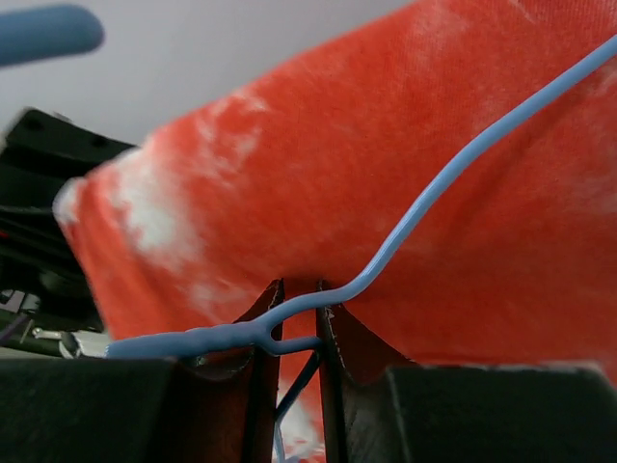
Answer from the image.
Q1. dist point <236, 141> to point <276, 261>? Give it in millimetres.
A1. Around 45 millimetres.

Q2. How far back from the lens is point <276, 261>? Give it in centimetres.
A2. Around 13.9 centimetres.

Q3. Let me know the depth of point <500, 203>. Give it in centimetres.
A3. Around 12.2 centimetres.

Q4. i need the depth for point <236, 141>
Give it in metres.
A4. Around 0.129 metres.

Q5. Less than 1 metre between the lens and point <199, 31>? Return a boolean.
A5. True

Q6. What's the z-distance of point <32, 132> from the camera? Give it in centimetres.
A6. Around 18.2 centimetres.

